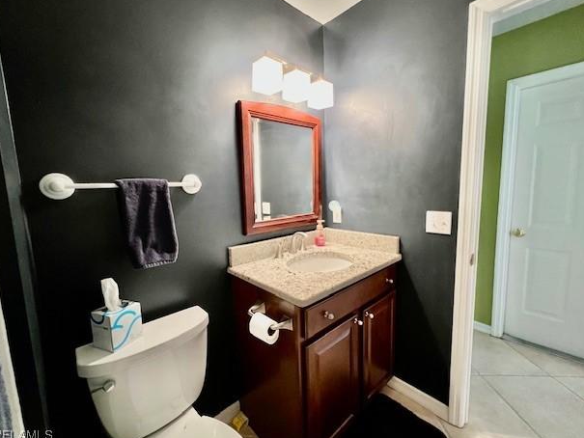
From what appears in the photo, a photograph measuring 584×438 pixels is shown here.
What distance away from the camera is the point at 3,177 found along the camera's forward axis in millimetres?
641

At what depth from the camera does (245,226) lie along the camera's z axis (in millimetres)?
1416

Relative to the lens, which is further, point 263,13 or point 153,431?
point 263,13

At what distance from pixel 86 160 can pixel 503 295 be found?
291cm

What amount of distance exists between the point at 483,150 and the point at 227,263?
4.58 ft

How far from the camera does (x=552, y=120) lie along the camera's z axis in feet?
5.92

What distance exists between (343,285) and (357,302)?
20 centimetres

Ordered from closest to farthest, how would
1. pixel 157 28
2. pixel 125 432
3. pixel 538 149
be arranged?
1. pixel 125 432
2. pixel 157 28
3. pixel 538 149

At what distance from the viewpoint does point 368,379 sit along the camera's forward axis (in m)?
1.38

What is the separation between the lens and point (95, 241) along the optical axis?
98 centimetres

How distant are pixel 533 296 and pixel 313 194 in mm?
1881

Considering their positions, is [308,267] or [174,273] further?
[308,267]

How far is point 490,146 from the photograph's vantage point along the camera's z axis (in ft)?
6.73

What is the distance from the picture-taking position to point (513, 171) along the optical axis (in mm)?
1986

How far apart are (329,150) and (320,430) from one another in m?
1.59

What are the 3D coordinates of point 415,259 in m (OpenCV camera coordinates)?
(0.71, 0.23, 1.48)

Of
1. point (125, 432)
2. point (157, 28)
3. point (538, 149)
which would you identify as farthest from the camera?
point (538, 149)

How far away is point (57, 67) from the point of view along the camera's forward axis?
868mm

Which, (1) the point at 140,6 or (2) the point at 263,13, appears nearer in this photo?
(1) the point at 140,6

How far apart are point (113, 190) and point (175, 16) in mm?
823

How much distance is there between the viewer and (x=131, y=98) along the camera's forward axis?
1.03 meters

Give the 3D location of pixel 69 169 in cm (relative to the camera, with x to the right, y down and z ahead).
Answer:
(-81, -18, 91)

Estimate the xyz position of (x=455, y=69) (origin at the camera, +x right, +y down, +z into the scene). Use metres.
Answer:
(0.79, -0.72, 1.24)
